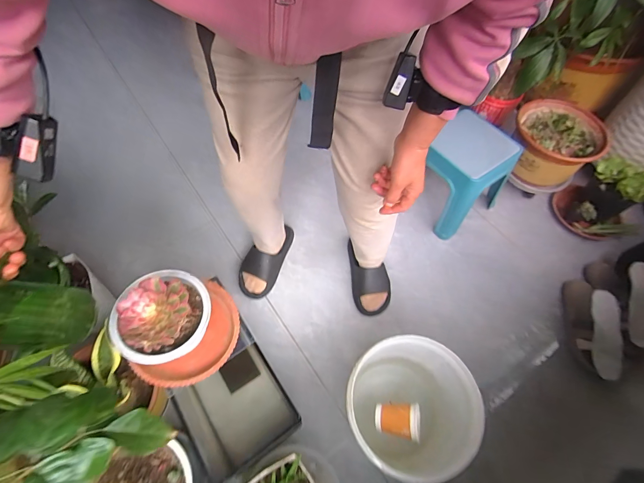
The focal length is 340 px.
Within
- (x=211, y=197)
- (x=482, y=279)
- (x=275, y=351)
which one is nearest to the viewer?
(x=275, y=351)

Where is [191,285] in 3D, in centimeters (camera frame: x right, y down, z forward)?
(-27.1, 9.2, 70.5)

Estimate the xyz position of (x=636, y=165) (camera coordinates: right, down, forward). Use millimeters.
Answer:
(1100, -267, 1182)

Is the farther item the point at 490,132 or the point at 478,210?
the point at 478,210

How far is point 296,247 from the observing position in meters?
1.134

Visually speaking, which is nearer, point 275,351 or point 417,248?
point 275,351

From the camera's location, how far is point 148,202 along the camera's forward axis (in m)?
1.210

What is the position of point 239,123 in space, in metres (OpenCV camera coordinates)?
(-0.144, -0.207, 0.592)

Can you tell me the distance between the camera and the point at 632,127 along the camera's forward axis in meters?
1.231

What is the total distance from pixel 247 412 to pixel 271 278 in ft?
1.246

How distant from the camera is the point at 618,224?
121.7 cm

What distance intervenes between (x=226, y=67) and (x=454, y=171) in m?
0.786

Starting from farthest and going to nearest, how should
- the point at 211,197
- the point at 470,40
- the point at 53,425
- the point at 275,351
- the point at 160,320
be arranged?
the point at 211,197 > the point at 275,351 > the point at 160,320 > the point at 470,40 > the point at 53,425

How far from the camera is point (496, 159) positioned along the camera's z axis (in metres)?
1.019

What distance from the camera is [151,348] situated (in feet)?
2.040

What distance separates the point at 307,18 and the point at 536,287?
1174mm

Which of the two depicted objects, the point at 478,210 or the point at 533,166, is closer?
the point at 533,166

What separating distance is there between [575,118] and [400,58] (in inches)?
40.78

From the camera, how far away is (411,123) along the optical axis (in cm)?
51.8

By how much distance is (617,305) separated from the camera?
0.942 metres

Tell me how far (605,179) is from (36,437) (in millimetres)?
1541

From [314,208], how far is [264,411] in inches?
26.45

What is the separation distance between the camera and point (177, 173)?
50.16 inches
